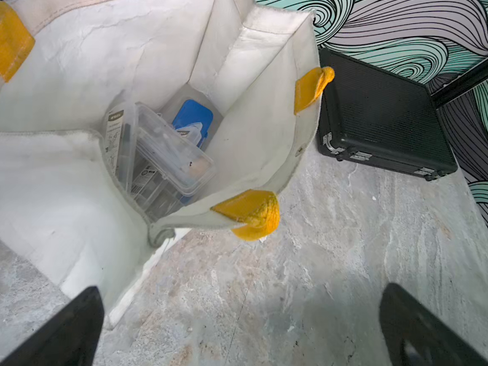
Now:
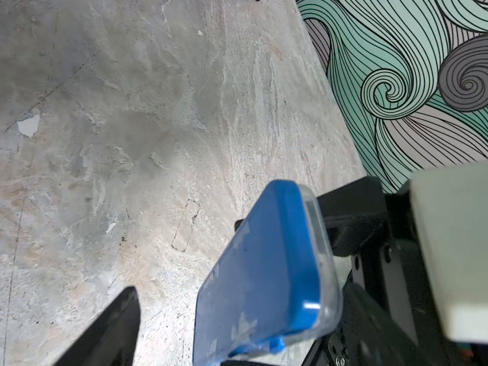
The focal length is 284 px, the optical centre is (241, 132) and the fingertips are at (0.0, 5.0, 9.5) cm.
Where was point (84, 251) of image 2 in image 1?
[272, 338]
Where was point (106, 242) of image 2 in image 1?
[286, 339]
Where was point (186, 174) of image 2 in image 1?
[348, 313]
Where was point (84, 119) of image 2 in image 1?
[290, 241]
